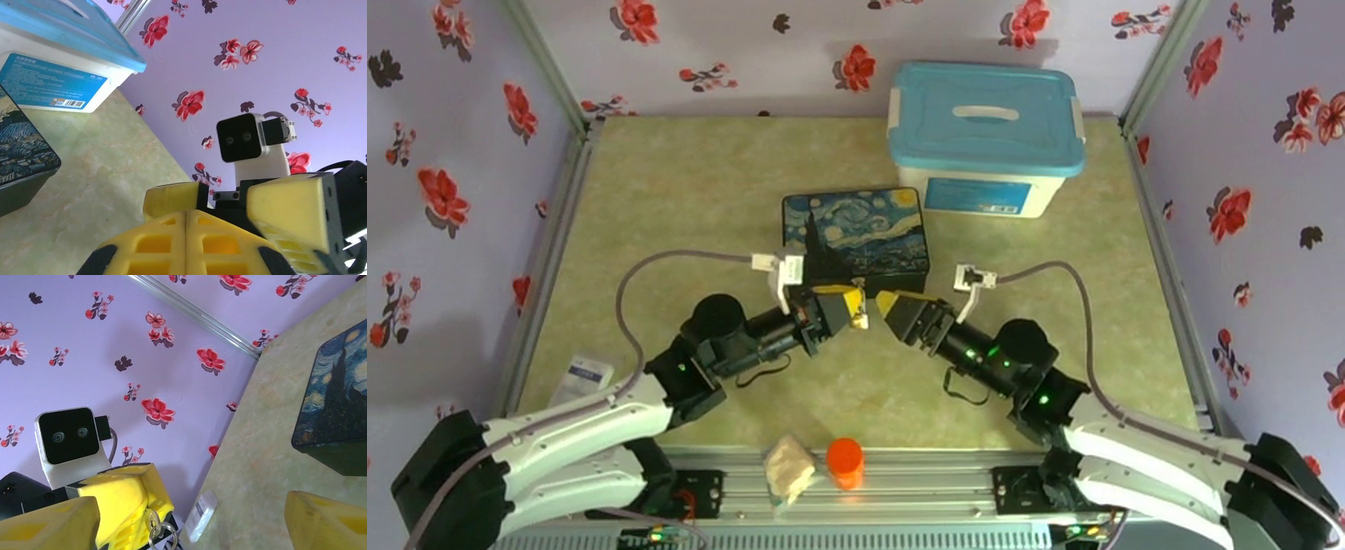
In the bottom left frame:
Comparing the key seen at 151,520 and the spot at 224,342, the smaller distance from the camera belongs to the key seen at 151,520.
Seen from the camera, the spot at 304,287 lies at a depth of 59 cm.
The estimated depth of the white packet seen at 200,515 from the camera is 56 cm.
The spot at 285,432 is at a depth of 47 cm.
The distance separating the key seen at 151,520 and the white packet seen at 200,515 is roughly 46 cm.
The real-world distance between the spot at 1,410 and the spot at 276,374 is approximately 78 cm.
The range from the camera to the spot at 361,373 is 25 cm.
